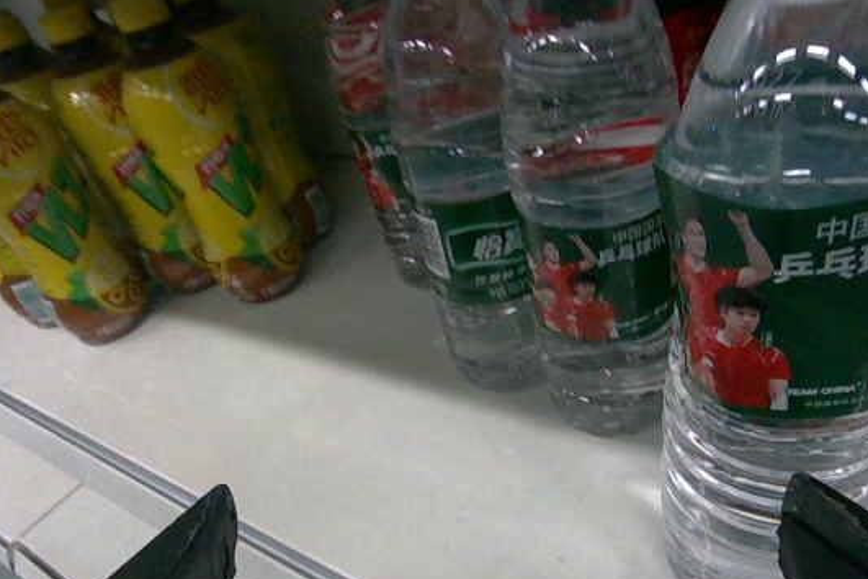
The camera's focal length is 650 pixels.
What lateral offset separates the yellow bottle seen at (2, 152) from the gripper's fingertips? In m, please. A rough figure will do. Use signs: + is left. +0.28
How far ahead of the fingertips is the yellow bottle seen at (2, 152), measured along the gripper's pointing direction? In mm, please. 319
